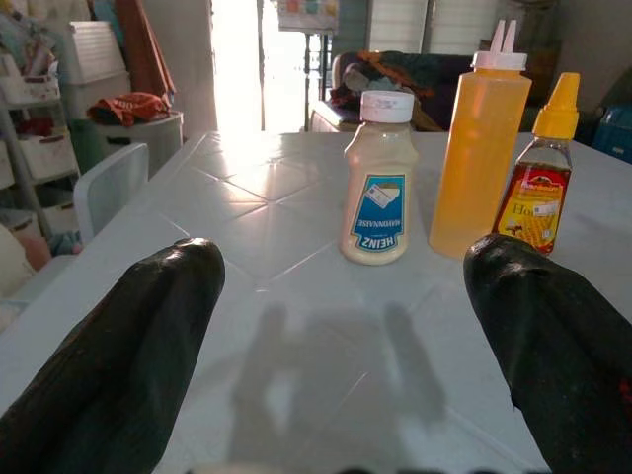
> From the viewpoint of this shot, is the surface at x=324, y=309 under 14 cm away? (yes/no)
no
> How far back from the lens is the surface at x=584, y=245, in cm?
~40.0 cm
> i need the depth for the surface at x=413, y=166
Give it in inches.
~12.6 in
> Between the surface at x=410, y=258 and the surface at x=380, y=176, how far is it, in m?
~0.094 m
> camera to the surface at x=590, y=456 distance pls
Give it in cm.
~6.5 cm
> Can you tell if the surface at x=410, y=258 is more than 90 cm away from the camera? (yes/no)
no
